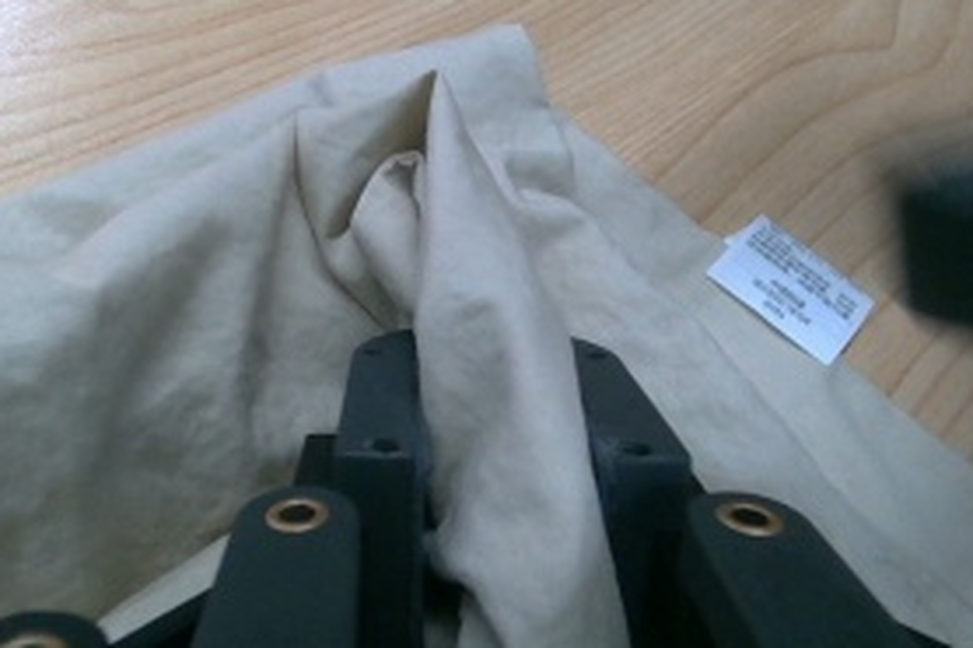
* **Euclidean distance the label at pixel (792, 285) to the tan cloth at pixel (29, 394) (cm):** 13.0
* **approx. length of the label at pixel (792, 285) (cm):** 2.9
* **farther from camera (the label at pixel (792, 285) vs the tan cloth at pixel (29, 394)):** label
